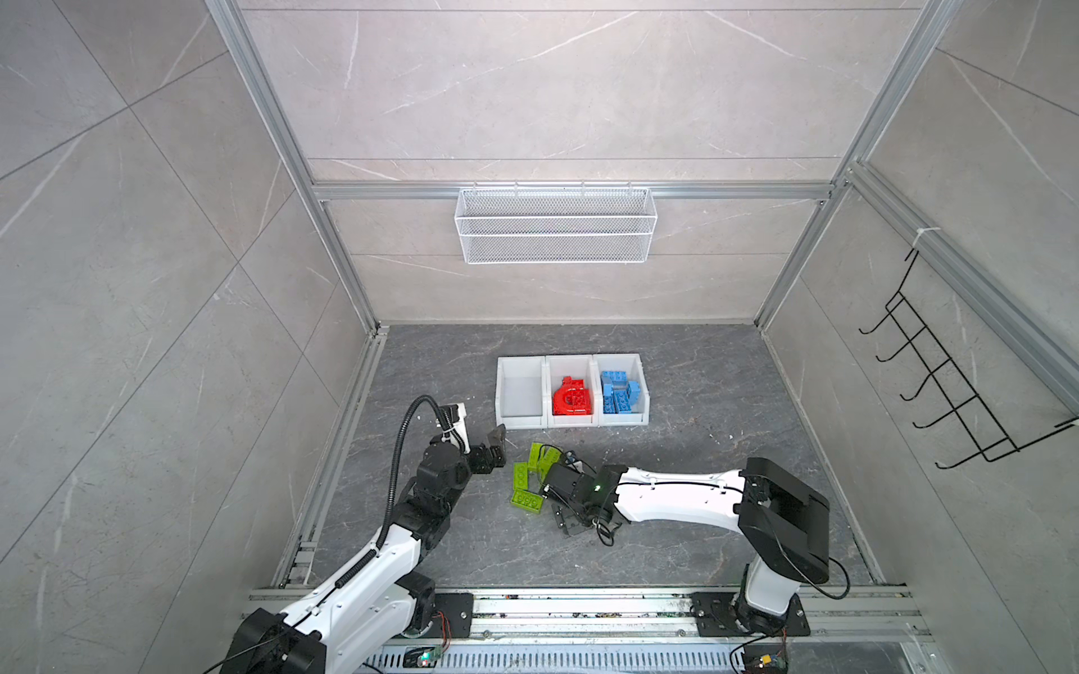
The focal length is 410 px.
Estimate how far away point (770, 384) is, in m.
1.094
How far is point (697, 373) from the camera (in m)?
1.120
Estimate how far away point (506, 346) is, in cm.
118.5
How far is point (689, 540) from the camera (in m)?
0.839
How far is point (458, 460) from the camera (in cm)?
64.2
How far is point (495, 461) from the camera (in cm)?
77.0
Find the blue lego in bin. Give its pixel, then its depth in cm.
(610, 404), 102.1 cm
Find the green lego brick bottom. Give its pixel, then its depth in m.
(525, 499), 0.872 m
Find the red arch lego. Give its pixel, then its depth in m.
(571, 397), 1.015 m
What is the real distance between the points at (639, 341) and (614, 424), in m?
0.314
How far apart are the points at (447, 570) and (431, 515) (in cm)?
24.9
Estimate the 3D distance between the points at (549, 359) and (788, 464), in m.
0.613
